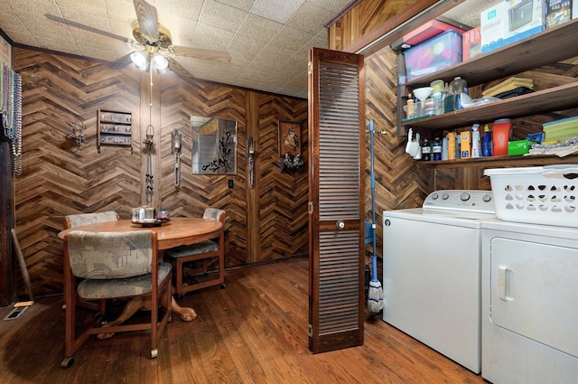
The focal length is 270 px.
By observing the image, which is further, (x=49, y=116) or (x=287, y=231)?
(x=287, y=231)

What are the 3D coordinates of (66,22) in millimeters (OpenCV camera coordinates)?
(-1412, -1077, 1688)

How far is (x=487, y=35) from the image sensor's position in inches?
68.2

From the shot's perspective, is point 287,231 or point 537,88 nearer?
point 537,88

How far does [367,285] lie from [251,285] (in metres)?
1.38

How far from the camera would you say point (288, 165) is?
4.07m

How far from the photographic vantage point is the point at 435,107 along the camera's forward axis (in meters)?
2.06

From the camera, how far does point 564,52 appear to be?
5.48 feet

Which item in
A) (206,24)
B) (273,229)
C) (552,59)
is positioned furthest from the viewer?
(273,229)

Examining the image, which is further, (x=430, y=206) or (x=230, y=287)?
(x=230, y=287)

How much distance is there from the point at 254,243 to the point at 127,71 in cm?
270

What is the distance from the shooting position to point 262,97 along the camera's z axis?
393cm

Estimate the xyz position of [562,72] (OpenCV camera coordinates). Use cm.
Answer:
(184, -80, 179)

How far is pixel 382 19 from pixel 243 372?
243cm

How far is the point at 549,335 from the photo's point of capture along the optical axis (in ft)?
4.32

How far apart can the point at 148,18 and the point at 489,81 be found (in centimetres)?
262

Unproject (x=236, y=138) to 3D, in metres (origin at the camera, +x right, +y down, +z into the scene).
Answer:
(-0.75, -0.75, 3.76)

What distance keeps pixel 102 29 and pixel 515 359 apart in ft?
12.7

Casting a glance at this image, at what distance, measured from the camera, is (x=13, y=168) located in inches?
103

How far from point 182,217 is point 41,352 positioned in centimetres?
182

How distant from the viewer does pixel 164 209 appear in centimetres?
334

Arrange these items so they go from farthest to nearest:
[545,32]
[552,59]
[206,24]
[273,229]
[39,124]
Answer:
[273,229], [39,124], [206,24], [552,59], [545,32]

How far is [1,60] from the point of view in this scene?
241 cm
